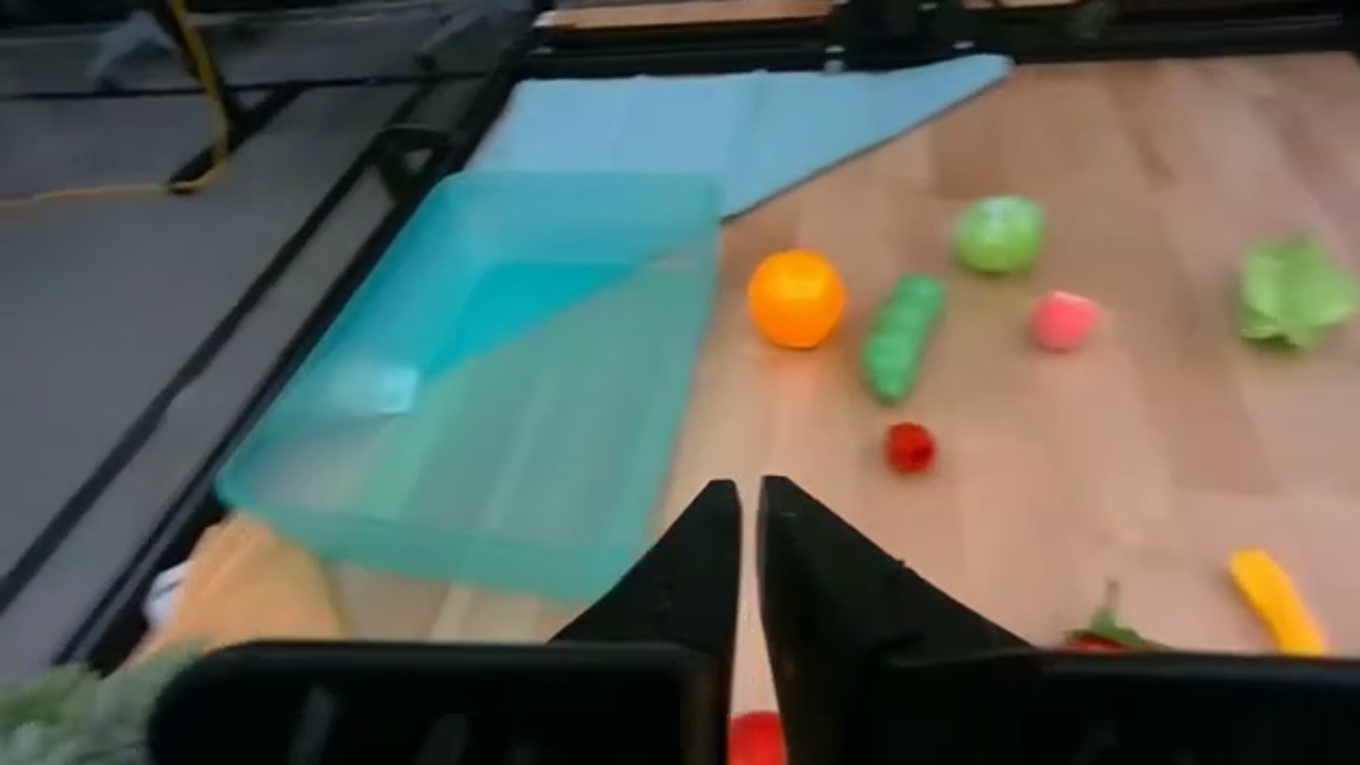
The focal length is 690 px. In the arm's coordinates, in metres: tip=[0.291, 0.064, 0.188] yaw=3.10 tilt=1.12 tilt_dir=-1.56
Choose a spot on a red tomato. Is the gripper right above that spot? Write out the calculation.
Red tomato: at (753, 732)
Where the gripper would land: below the picture
Offset right in the picture ≈ -0.008 m
Offset up in the picture ≈ 0.019 m
Picture right, in the arm's axes = (cos(yaw), sin(yaw)) = (cos(3.10), sin(3.10)) = (-0.999, 0.042)
Picture up, in the arm's axes = (-sin(yaw), cos(yaw)) = (-0.042, -0.999)
Move = offset right · picture right + offset up · picture up = -0.008 · (-0.999, 0.042) + 0.019 · (-0.042, -0.999) = (0.007, -0.019) m
New position = tip + move = (0.291, 0.064) + (0.007, -0.019) = (0.298, 0.045) m
Length of the move = √(0.007² + (-0.019)²) = 0.02025 m
Lined up (within 0.02 m)? 0.02025 ≥ 0.02, so no
